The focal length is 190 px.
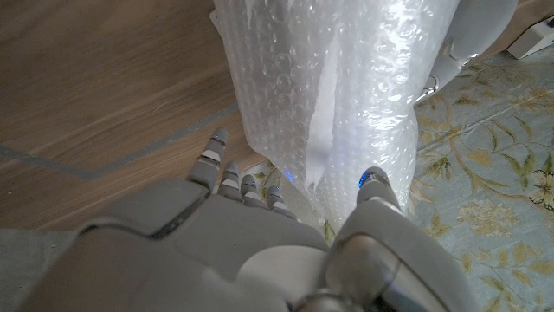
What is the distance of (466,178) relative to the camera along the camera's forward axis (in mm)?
427

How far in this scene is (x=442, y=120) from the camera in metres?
0.49

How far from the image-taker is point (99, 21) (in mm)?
187

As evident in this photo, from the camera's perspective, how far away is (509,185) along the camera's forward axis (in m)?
0.40

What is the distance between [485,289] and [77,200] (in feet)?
2.69

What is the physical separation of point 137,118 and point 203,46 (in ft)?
0.49

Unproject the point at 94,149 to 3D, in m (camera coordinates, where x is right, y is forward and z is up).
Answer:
(-0.299, 0.310, 0.020)

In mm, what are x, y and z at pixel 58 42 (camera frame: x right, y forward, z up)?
(-218, 189, 109)

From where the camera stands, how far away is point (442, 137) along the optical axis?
47.7cm

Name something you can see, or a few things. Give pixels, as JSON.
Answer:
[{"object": "loose sheet", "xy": [347, 103]}]

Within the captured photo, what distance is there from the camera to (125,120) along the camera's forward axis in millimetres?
288

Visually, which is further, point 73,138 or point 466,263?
point 466,263

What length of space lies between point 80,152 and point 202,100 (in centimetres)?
20.5

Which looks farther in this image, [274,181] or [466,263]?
[274,181]

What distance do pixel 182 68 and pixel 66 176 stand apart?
28.8cm

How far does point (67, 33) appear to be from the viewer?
0.19 metres

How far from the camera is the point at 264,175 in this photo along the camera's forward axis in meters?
0.58

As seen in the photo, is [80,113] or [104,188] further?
[104,188]
